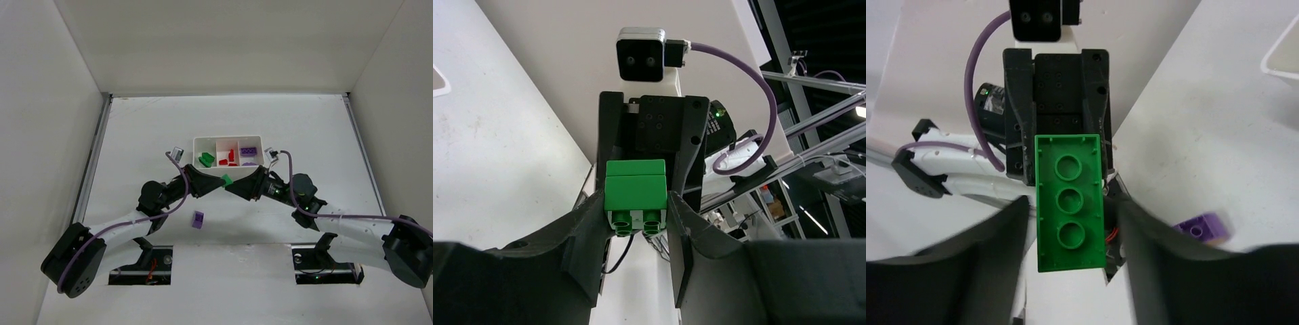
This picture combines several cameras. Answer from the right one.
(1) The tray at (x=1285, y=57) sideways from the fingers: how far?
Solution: Right by 19.1 centimetres
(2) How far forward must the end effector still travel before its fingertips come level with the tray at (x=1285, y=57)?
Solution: 14.8 centimetres
